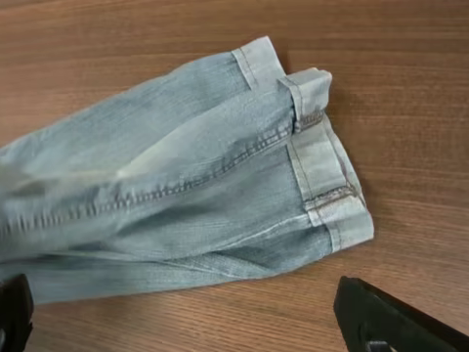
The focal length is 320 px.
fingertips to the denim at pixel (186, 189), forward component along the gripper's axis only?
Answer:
The denim at pixel (186, 189) is 0.157 meters ahead.
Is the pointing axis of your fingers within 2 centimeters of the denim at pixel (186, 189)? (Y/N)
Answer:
N
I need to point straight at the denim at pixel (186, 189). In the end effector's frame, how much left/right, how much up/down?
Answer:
Go 0.005 meters left and 0.046 meters down.
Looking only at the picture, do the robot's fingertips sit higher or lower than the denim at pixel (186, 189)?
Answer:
In the picture, the robot's fingertips appear lower than the denim at pixel (186, 189).
